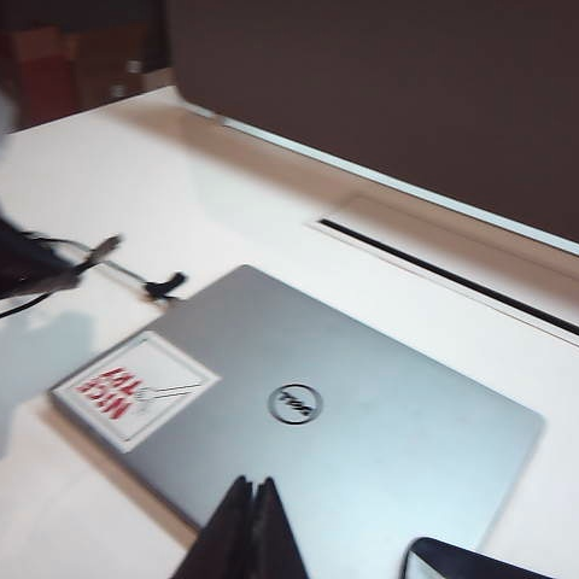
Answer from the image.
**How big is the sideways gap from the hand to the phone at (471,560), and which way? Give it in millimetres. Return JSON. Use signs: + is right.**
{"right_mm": 103}

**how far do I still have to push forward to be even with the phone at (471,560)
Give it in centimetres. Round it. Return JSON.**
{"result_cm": 14}

